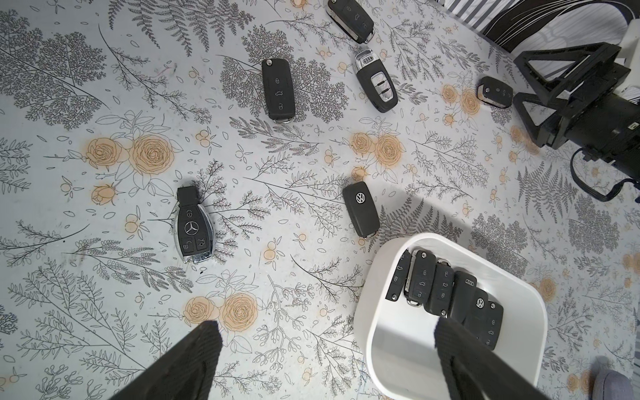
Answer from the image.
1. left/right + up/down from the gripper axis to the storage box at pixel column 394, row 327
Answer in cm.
right by 9.4cm; down by 18.6cm
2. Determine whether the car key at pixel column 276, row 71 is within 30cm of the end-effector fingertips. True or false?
true
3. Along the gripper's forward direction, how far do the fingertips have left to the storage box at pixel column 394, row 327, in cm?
13.4cm
